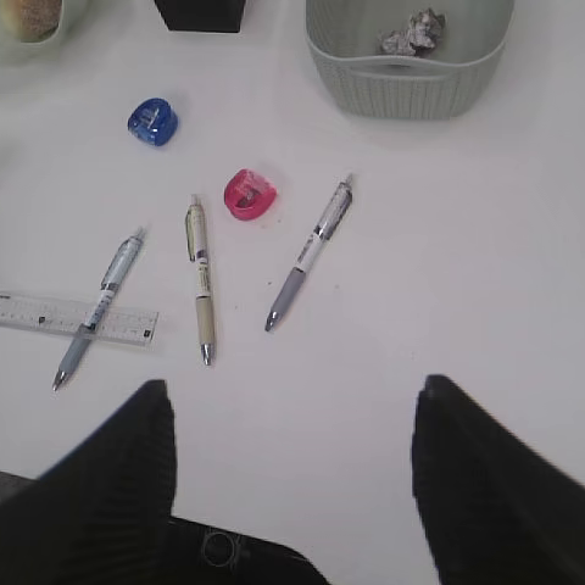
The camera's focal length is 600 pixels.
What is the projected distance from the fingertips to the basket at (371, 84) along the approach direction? about 368 millimeters
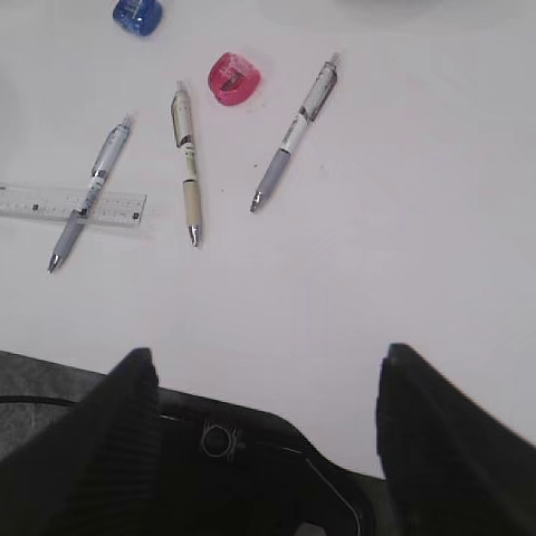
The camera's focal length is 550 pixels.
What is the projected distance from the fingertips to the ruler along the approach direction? about 352 millimeters
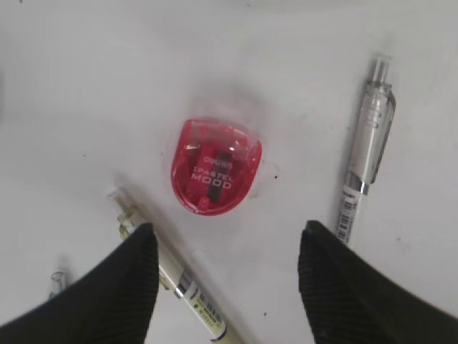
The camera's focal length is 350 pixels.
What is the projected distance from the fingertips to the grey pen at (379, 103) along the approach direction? about 49 millimeters
